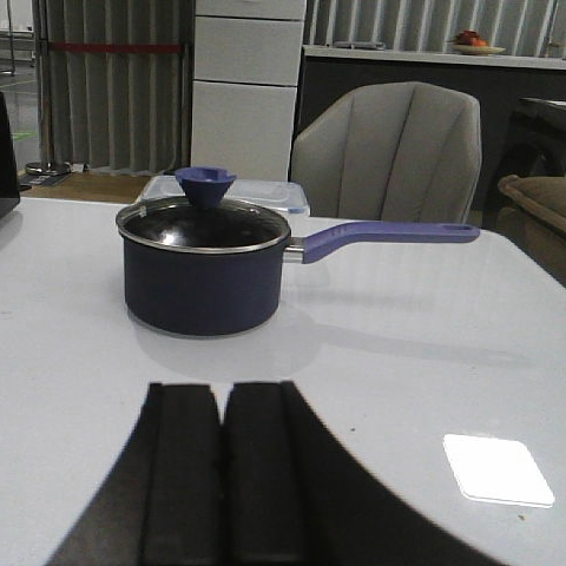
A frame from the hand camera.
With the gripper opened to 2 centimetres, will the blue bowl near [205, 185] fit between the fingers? no
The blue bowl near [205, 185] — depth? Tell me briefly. Estimated at 54.9 centimetres.
